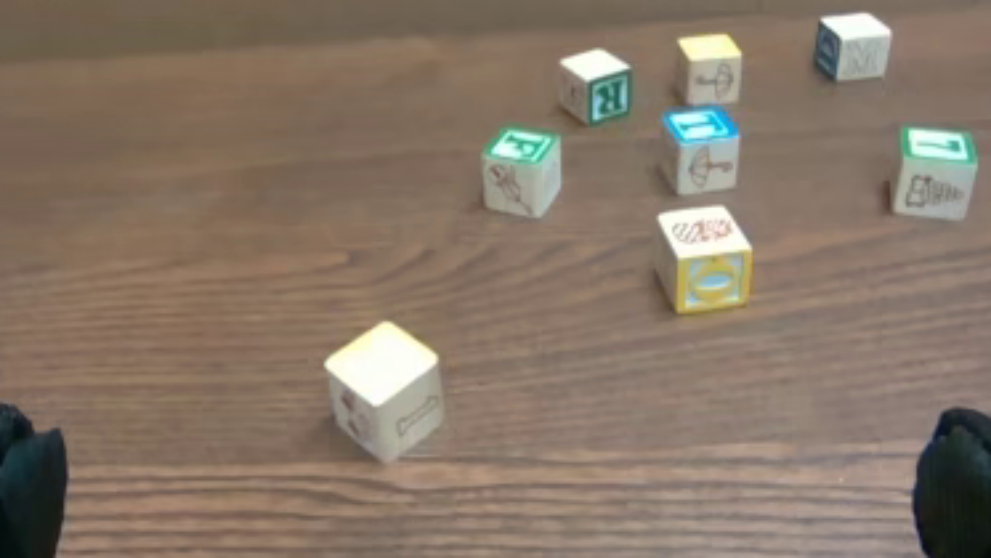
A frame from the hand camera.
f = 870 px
1. Would turning the camera right reduce the error in centring the green-faced cube at 939,150?
yes
2. Would sliding the cream cube at 383,370 leftward in the image start closing the horizontal gap to the green-faced cube at 939,150?
no
